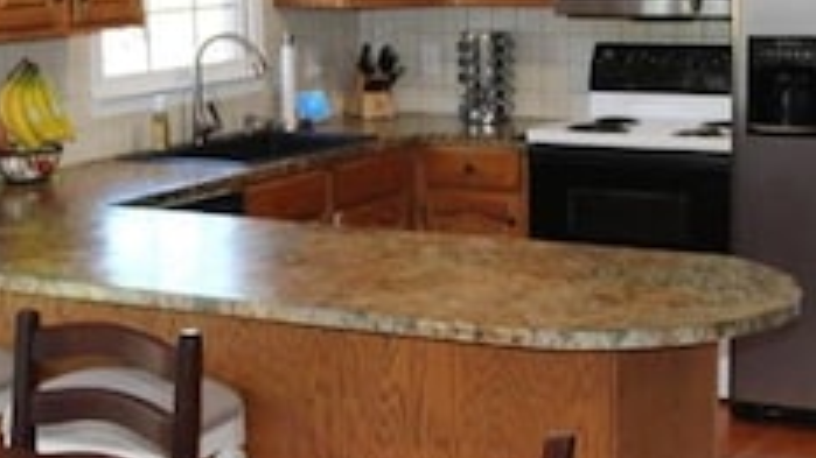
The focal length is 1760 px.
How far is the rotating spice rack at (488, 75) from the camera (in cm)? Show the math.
Endpoints: (485, 29), (485, 133)
True size ≈ 39.8 cm
Size in pixels = 133 − 29 = 104 px
Depth = focal length × true size ÷ size in pixels = 1760 × 39.8 ÷ 104 = 673.5 cm
